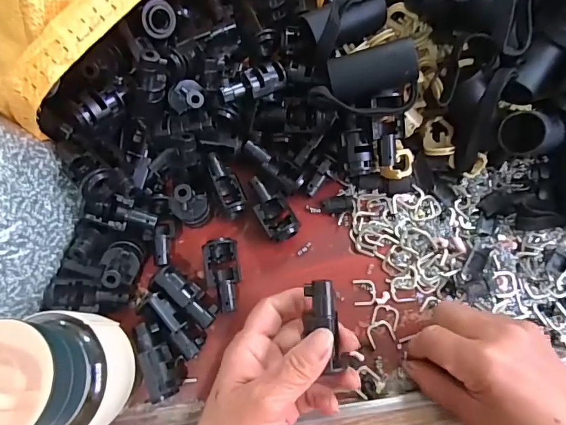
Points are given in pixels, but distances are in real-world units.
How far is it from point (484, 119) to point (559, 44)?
69 millimetres

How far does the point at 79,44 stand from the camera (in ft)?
0.792

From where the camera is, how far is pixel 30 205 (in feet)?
0.854

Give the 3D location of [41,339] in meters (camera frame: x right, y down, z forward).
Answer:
(-0.119, 0.063, 0.201)

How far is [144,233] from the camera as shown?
0.309 m

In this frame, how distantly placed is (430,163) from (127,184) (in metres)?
0.228

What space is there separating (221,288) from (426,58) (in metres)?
0.238

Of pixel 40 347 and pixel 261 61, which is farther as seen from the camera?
pixel 261 61

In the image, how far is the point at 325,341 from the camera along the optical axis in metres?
0.230

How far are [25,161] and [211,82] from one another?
141mm

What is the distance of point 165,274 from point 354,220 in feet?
0.489

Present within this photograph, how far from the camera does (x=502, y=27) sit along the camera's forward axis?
0.889 feet

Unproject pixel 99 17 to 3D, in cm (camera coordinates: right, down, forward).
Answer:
(-11.1, -11.7, 24.5)

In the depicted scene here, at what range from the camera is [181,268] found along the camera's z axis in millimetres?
321

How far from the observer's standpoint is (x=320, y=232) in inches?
12.88

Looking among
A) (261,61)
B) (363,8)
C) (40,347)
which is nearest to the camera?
(40,347)

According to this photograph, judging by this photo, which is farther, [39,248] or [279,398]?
[39,248]

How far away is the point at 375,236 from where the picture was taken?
1.065 ft

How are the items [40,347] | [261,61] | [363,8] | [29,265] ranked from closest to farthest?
[40,347]
[29,265]
[363,8]
[261,61]

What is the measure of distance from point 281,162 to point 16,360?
215 mm

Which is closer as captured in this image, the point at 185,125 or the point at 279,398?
the point at 279,398

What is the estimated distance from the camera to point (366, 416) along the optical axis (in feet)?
0.908

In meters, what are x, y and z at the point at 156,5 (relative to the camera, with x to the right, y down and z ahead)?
(-0.094, -0.153, 0.301)
